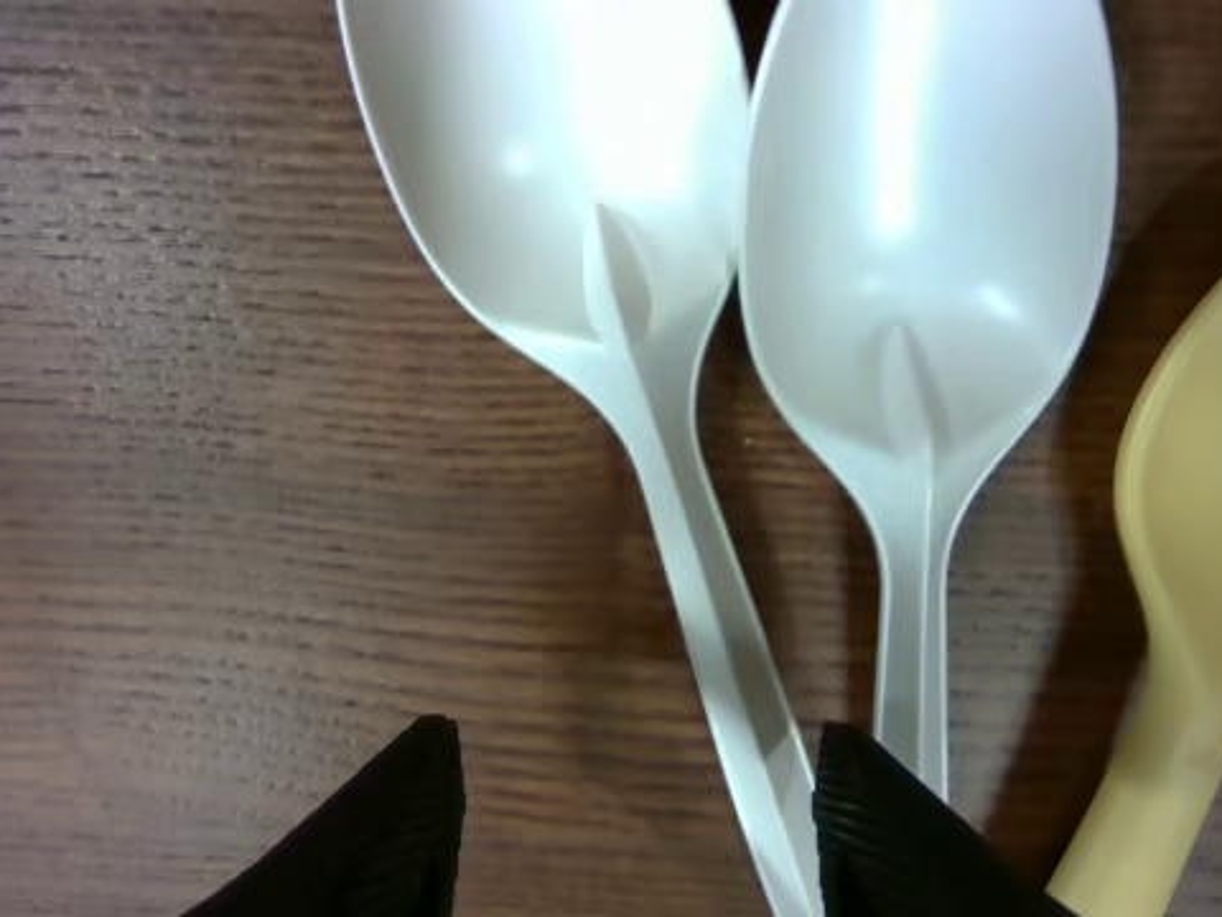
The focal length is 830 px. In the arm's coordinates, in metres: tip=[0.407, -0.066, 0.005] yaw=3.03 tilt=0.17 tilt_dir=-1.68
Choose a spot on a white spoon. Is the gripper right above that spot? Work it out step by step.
White spoon: at (935, 123)
Going straight down, the gripper lands at: (635, 684)
Offset right in the image ≈ 0.030 m
Offset up in the image ≈ 0.069 m
Image right, in the arm's axes = (cos(yaw), sin(yaw)) = (cos(3.03), sin(3.03)) = (-0.994, 0.111)
Image up, in the arm's axes = (-sin(yaw), cos(yaw)) = (-0.111, -0.994)
Move = offset right × image right + offset up × image up = 0.030 × (-0.994, 0.111) + 0.069 × (-0.111, -0.994) = (-0.037, -0.065) m
Goal = tip + move = (0.407, -0.066) + (-0.037, -0.065) = (0.370, -0.131) m
Distance to move = √((-0.037)² + (-0.065)²) = 0.075 m
Lined up (within 0.02 m)? 0.075 ≥ 0.02, so no
